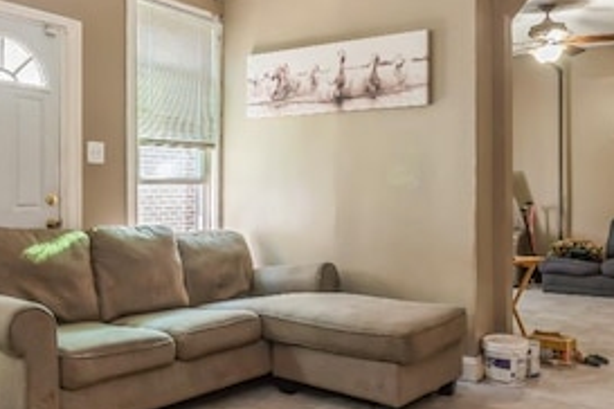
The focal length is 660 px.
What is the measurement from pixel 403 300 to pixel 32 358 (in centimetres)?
237

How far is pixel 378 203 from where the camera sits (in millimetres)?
4394

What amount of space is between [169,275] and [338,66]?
1.81 meters

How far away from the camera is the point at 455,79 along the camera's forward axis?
13.4ft

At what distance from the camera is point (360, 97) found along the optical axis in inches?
173

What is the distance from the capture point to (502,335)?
13.9 ft

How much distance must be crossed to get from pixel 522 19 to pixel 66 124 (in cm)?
481

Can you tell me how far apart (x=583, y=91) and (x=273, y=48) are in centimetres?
489

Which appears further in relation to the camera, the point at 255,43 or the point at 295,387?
the point at 255,43

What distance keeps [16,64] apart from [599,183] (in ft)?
22.4

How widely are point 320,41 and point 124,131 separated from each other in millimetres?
1498

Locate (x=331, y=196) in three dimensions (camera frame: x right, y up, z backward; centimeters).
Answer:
(15, 6, -458)

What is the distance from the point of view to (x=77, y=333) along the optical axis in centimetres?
305

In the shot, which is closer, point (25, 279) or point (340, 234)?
point (25, 279)

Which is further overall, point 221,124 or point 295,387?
point 221,124

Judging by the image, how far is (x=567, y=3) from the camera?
6.19 meters

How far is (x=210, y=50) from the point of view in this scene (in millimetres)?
4999

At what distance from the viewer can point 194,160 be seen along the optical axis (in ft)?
16.3

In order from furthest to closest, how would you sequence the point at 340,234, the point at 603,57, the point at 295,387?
the point at 603,57
the point at 340,234
the point at 295,387

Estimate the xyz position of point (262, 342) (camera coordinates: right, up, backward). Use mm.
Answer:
(-267, -775, -3744)

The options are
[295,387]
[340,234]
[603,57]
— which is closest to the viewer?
[295,387]

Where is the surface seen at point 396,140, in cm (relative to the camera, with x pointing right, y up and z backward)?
(56, 42, -431)

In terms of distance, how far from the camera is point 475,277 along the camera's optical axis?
13.3 ft
